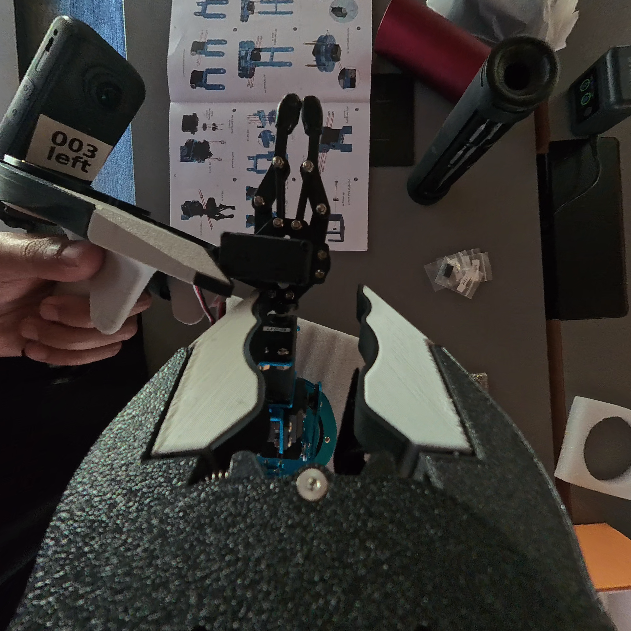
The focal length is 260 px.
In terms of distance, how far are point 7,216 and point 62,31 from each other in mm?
113

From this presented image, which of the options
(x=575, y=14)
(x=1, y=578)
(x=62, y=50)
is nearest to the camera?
(x=62, y=50)

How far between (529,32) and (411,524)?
552 mm

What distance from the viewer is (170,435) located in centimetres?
6.4

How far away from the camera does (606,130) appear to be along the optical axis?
1.230ft

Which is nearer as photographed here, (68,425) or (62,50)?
(62,50)

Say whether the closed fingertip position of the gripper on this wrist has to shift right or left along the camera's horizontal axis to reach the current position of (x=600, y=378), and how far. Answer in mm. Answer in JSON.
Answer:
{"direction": "right", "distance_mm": 405}

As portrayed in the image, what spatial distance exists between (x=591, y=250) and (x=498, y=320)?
0.535ft

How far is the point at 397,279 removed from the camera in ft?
1.246

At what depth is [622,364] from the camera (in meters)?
0.375

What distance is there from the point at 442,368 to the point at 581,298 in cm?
44.9

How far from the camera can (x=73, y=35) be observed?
0.460 feet

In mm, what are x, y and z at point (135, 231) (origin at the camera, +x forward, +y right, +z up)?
(112, -76, 36)

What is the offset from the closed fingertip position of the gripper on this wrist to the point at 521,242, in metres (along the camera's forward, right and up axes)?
(0.225, 0.295, 0.089)

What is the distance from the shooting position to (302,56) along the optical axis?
374 mm

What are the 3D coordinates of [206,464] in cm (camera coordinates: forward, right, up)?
(6.2, -2.6, -3.5)

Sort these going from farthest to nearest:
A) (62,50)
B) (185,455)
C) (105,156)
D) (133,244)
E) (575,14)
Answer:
(575,14)
(105,156)
(62,50)
(133,244)
(185,455)

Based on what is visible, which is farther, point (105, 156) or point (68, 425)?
point (68, 425)

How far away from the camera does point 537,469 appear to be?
0.058 metres

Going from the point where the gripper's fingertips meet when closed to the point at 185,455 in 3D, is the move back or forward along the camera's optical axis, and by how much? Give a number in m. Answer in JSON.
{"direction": "back", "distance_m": 0.091}

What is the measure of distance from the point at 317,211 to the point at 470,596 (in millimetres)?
149

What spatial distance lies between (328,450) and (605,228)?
0.489 metres

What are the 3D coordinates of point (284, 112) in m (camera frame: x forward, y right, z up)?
(0.139, -0.016, 0.107)

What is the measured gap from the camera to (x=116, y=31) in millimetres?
1460

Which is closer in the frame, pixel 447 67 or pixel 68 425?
pixel 68 425

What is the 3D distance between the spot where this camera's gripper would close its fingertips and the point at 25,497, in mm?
325

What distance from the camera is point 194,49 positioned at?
37.6cm
